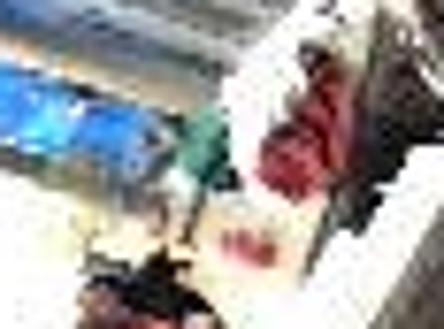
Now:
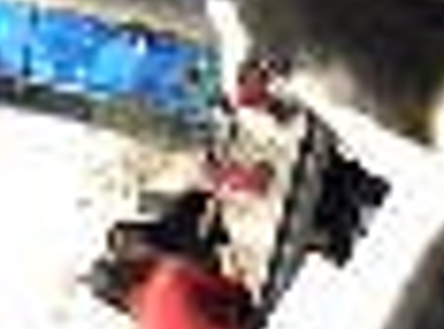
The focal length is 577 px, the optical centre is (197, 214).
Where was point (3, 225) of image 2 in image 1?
out of view
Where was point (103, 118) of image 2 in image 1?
[52, 178]
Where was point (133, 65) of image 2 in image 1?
[81, 128]
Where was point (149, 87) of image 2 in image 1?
[100, 151]
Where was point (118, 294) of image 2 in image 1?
out of view
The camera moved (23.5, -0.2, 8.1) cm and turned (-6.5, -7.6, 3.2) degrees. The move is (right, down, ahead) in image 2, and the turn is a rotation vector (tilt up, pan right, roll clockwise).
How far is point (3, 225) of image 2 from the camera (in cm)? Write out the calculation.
In image 1: out of view, so can't triangulate
Depth by eye ≈ 623.4 cm
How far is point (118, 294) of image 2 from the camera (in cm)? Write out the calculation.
In image 1: out of view, so can't triangulate
Depth by eye ≈ 204.8 cm
